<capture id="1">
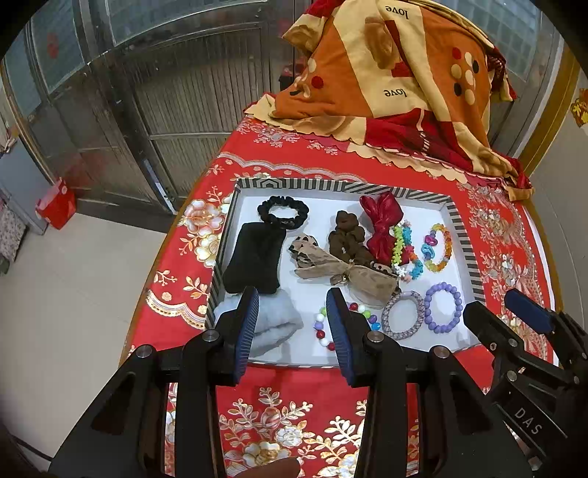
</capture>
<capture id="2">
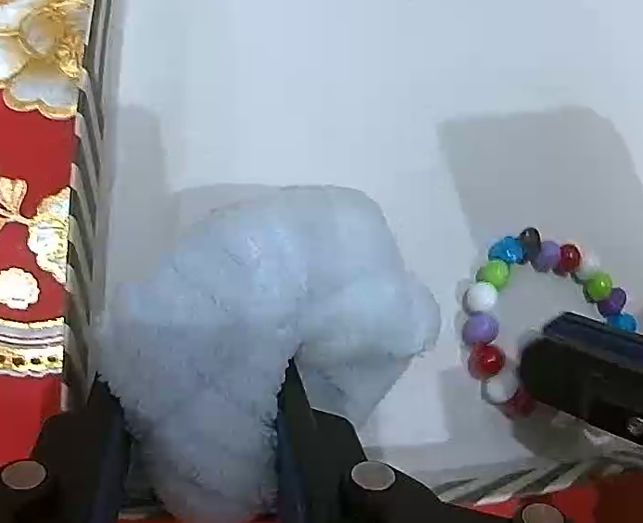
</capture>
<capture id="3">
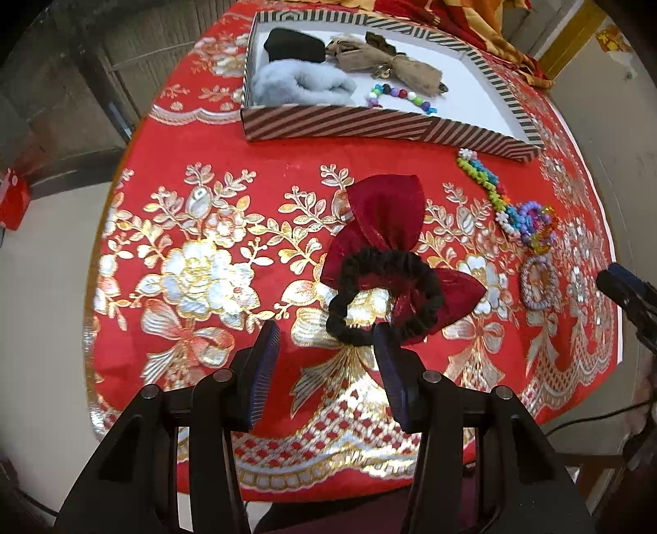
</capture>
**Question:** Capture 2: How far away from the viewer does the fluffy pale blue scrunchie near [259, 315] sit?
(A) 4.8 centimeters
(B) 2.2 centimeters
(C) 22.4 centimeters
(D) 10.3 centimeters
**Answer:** D

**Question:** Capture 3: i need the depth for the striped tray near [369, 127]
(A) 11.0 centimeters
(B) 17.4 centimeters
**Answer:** B

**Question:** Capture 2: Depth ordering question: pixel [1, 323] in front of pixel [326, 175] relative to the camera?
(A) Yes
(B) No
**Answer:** A

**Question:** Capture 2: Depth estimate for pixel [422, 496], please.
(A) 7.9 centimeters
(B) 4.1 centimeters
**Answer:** A

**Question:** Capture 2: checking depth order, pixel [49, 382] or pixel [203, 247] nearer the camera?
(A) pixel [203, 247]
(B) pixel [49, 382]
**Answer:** A

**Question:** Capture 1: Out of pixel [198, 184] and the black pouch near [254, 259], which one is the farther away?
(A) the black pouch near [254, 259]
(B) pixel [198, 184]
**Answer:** B

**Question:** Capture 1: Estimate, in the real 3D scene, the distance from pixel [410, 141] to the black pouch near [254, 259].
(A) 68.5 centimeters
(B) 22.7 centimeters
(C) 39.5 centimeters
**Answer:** C

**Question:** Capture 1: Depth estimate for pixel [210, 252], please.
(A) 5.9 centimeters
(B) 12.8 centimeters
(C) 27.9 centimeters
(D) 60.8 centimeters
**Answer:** C

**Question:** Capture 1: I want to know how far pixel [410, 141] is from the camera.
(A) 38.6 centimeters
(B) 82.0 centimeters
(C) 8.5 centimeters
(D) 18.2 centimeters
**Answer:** A

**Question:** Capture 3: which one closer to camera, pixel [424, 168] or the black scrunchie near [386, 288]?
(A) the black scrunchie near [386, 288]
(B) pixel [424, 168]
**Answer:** A

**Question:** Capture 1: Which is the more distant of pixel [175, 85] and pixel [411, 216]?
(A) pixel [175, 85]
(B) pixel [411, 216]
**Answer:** A

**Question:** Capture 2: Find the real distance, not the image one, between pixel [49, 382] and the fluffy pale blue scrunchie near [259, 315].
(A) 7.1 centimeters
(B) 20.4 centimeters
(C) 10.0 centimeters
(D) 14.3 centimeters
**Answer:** A

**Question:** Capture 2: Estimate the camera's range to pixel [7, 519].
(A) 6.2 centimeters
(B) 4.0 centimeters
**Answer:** A

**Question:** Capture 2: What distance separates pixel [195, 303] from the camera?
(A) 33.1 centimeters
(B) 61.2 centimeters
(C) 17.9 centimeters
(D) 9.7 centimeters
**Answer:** D

